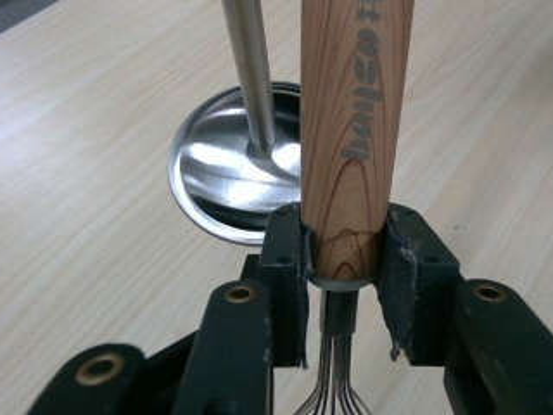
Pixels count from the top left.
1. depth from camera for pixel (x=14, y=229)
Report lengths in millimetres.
~274 millimetres.
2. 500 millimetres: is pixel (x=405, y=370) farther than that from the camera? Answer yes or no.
No.
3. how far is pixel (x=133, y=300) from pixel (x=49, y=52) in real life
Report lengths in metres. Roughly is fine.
~0.26 metres.
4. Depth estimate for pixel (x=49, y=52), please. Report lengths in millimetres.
~358 millimetres.
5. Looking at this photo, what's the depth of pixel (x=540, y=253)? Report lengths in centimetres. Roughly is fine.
~24 centimetres.
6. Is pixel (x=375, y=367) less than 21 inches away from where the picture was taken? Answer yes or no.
Yes.
